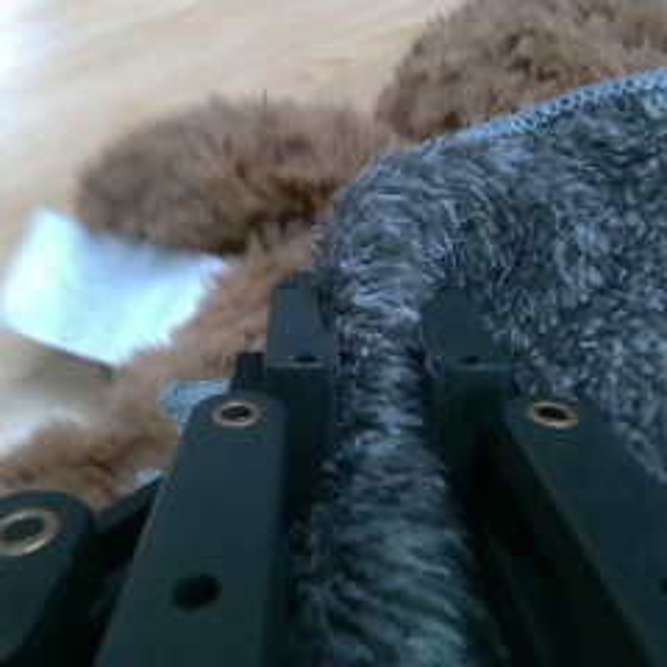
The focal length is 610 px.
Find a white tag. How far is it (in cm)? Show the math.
Pixel: (98, 298)
Endpoints: (88, 356), (122, 239)
Apparent span = √((122 - 88)² + (356 - 239)²) = 122 px
Physical span ≈ 4.0 cm
Distance = focal length × physical span / apparent span = 610 × 4.0 / 122 = 20.0 cm
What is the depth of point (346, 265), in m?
0.11
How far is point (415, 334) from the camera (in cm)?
9.7
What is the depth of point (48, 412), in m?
0.19
